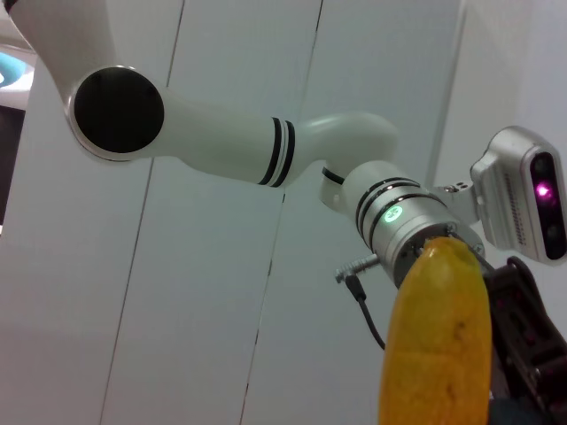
The spot at (293,302) has a depth from the camera of 4.5 ft.
The vector from the spot at (145,33) to the spot at (293,302) has a length of 2.6 ft.
Measured in 3D, the distance from the spot at (213,310) to the spot at (456,155) is 2.3 ft.
From the viewpoint of this photo, the spot at (188,19) is 4.5 ft away.
The distance between the lens and the spot at (456,155) is 4.0 ft.
The spot at (145,33) is at a depth of 4.5 ft.
